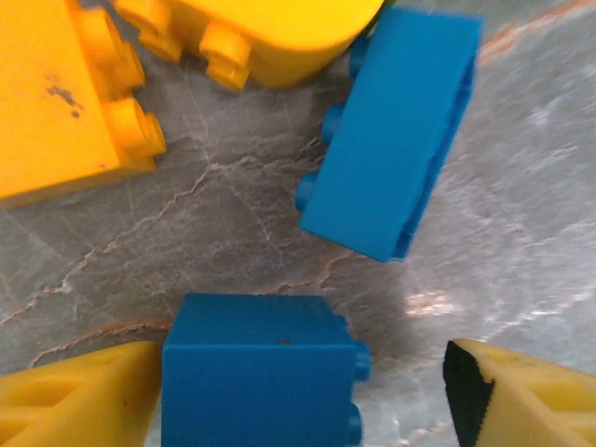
Which one's further back, the table near (234,234) or the blue brick near (256,373)?
A. the table B. the blue brick
A. the table
Kindly provide the distance between the blue brick near (256,373) and the table near (234,234).
A. 85 mm B. 183 mm C. 18 mm D. 39 mm
D. 39 mm
Need depth of point (287,318) from the camera.
A. 87 mm B. 43 mm
A. 87 mm
